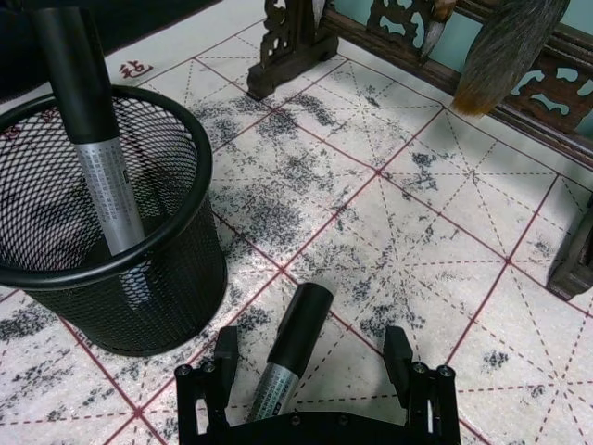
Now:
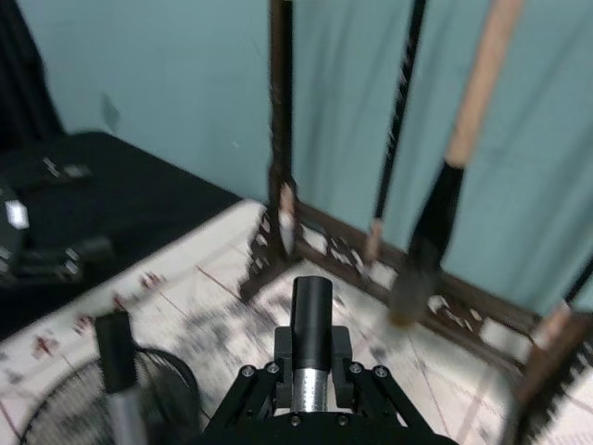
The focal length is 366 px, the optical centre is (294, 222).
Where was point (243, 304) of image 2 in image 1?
[253, 100]
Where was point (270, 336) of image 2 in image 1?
[288, 134]
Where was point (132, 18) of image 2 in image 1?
out of view
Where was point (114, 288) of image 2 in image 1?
hidden
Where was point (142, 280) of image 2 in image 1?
[123, 68]
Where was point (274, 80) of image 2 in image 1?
out of view
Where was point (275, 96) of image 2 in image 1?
out of view
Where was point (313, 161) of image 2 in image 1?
out of view
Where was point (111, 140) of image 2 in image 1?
out of view
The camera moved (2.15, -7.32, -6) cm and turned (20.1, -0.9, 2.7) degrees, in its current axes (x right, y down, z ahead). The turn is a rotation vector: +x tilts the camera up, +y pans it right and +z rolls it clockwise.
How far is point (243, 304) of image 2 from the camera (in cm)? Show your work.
In image 1: (253, 100)
Lens distortion: small
Corrected for the turn = (253, 100) rotated by (-20.1, 0.9, -2.7) degrees = (258, 234)
Disparity in y = 234 − 304 = -70 px
Pixels from centre = 234 − 222 = 12 px
Depth = (focal length × move down − pixels from centre × move ahead) / disparity = (366 × (-7.32) − 12 × (-6)) / (-70) = (-2679.12 − (-72)) / (-70) = -2607.12 / (-70) = 37.2 cm
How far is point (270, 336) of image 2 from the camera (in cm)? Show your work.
In image 1: (288, 134)
Lens distortion: small
Corrected for the turn = (288, 134) rotated by (-20.1, 0.9, -2.7) degrees = (293, 264)
Disparity in y = 264 − 336 = -72 px
Pixels from centre = 264 − 222 = 42 px
Depth = (focal length × move down − pixels from centre × move ahead) / disparity = (366 × (-7.32) − 42 × (-6)) / (-72) = (-2679.12 − (-252)) / (-72) = -2427.12 / (-72) = 33.7 cm
